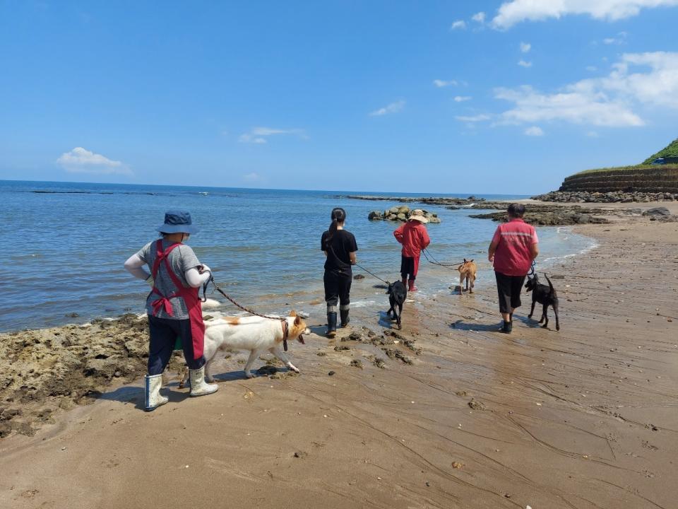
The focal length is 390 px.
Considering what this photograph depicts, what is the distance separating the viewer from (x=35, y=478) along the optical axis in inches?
119

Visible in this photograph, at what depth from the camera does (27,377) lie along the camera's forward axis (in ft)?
14.9

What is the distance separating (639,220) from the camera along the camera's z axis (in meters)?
26.0

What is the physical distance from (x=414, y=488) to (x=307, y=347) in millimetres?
3263

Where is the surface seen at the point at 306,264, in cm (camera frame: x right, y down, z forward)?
(-113, 36, 1374)

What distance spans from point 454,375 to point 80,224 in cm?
2810

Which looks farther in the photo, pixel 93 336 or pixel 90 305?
pixel 90 305

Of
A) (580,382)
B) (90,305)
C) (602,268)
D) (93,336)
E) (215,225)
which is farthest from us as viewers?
(215,225)

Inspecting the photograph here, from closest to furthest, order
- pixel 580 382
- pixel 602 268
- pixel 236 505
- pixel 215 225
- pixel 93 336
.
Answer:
pixel 236 505
pixel 580 382
pixel 93 336
pixel 602 268
pixel 215 225

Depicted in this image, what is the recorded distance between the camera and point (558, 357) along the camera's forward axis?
556 cm

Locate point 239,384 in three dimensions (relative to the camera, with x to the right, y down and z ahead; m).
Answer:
(-1.22, 1.58, 4.74)

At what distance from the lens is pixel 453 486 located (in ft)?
9.82

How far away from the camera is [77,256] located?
13703 mm

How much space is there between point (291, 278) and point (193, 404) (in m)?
7.40

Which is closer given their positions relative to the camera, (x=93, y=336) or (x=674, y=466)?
(x=674, y=466)

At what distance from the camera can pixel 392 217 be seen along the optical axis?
39062 mm

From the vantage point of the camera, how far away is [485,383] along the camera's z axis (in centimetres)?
477

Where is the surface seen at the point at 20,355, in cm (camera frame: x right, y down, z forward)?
(-413, 131, 505)

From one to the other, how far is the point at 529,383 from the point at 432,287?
5872 millimetres

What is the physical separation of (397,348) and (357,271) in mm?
7004

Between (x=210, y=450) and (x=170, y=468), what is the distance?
1.11 ft

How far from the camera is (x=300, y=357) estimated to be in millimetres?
5629

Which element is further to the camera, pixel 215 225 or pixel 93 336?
pixel 215 225
